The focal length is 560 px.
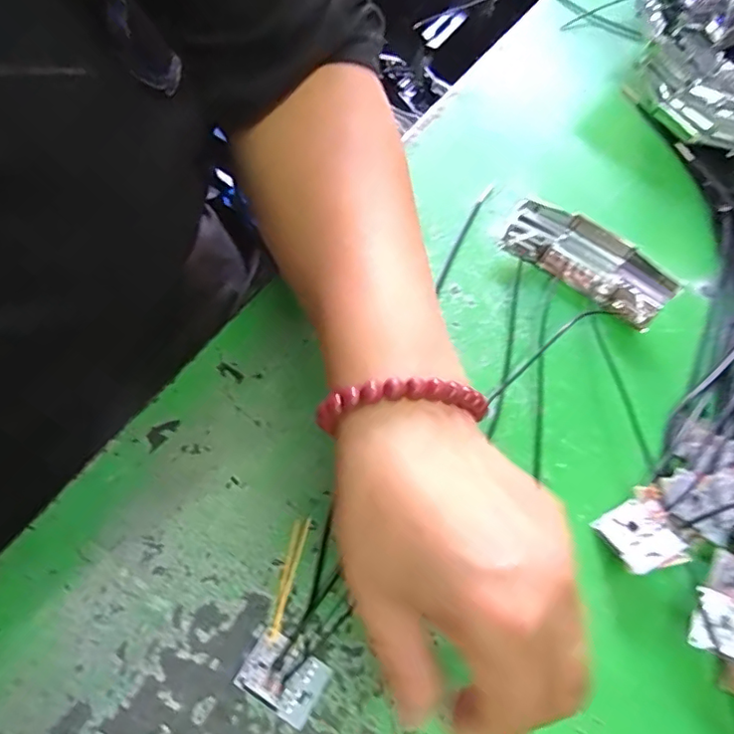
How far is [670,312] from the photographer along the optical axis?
0.339 m

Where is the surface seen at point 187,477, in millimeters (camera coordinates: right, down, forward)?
(-85, 52, 264)

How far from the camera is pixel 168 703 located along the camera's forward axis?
0.738ft

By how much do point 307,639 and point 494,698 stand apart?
96 mm

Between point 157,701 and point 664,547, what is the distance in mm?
226

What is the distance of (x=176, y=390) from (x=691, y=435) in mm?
269

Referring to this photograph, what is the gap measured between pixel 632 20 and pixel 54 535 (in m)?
0.521

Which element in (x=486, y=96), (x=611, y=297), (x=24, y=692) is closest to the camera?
(x=24, y=692)

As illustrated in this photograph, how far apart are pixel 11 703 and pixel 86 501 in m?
0.080

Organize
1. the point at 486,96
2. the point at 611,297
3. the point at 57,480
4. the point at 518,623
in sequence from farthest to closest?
1. the point at 486,96
2. the point at 611,297
3. the point at 57,480
4. the point at 518,623

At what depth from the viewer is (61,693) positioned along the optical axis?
22.3 centimetres

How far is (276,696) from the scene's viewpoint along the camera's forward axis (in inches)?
8.90

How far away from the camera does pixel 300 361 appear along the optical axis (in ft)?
0.978

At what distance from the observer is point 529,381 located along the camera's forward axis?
0.301 meters

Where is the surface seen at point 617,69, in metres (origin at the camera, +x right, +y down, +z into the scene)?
(0.193, -0.230, 0.431)

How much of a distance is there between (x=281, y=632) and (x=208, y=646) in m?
0.031

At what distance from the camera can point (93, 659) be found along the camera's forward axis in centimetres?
22.9

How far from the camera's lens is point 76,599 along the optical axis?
0.780 feet

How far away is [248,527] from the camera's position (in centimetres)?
25.7

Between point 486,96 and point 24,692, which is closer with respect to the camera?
point 24,692

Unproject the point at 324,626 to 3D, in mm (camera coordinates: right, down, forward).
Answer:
(-18, 112, 240)

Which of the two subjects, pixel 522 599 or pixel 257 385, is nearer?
pixel 522 599
